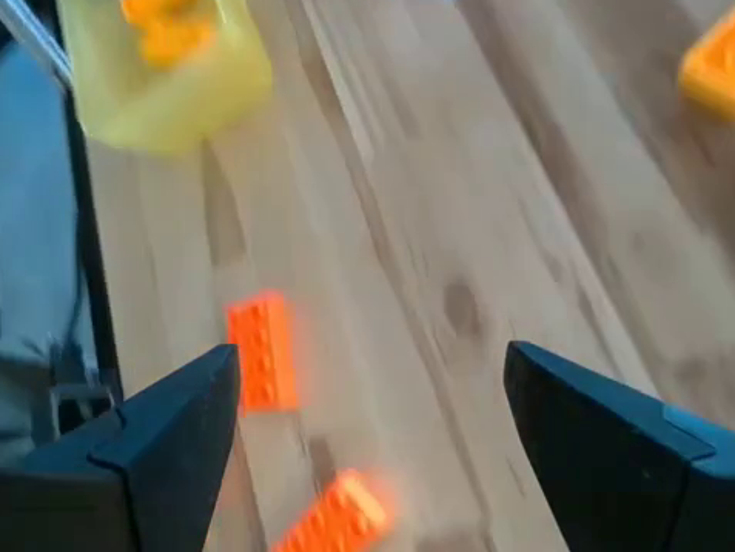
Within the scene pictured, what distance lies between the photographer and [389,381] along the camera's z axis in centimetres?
27.3

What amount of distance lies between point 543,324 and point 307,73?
222 mm

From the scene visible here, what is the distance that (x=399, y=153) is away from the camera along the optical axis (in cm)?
29.7

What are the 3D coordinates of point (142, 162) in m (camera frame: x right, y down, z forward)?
(-0.180, -0.091, 0.385)

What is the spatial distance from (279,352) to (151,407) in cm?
22.0

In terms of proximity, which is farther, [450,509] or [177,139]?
[177,139]

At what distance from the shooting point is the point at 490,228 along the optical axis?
10.52 inches

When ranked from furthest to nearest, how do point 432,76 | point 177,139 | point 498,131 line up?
point 177,139
point 432,76
point 498,131

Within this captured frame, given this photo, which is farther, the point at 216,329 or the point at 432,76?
the point at 216,329

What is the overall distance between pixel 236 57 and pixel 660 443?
0.31m

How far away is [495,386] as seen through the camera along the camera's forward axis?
252mm

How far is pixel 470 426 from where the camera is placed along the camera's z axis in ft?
0.83

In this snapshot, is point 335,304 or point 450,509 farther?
point 335,304

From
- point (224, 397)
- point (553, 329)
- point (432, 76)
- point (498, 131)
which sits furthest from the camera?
point (432, 76)

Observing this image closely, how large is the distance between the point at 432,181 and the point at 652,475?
23.2cm

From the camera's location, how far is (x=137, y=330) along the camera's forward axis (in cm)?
35.3

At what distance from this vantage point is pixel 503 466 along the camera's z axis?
0.24 meters

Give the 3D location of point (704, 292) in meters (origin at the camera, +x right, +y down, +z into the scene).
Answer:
(0.146, 0.007, 0.226)

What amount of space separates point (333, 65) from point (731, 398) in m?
0.28

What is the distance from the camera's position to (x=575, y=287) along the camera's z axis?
0.25m

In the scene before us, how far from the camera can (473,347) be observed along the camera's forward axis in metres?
0.26

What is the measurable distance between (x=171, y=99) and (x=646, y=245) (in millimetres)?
280

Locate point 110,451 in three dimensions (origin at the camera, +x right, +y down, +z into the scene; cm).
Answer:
(-3.2, 2.2, 6.0)
